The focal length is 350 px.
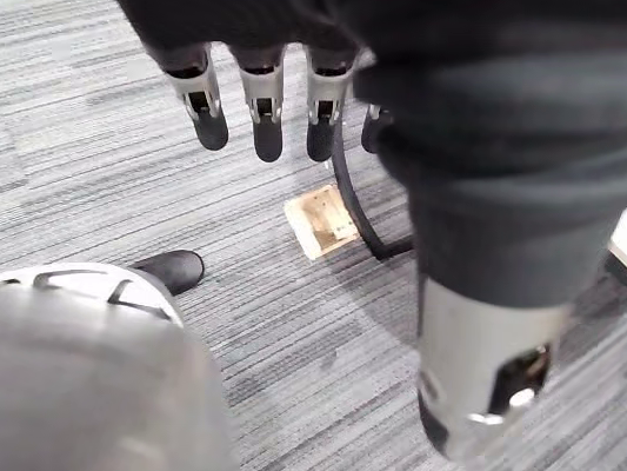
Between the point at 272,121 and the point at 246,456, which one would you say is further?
the point at 246,456

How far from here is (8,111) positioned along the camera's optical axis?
55.1 centimetres

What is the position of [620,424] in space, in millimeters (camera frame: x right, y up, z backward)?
(614, -378, -714)

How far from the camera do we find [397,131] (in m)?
0.069

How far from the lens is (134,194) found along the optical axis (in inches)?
22.58

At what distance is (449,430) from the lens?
0.305 feet

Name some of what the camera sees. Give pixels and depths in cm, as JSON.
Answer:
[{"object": "floor", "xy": [38, 123], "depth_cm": 55.8}]

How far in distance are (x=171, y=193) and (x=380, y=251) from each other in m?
0.379

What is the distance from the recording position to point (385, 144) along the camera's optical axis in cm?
7.4

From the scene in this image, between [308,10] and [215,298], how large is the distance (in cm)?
54.8

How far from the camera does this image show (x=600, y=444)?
2.280ft

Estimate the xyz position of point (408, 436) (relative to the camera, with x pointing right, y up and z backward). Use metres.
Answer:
(0.163, -0.343, -0.608)

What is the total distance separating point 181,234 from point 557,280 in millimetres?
578

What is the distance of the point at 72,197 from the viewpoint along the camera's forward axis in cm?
55.0

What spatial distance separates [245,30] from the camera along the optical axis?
0.086m

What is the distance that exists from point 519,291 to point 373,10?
5.5 centimetres

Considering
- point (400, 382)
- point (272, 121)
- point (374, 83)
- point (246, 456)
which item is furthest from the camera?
point (400, 382)

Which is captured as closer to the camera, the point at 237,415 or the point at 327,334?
the point at 237,415
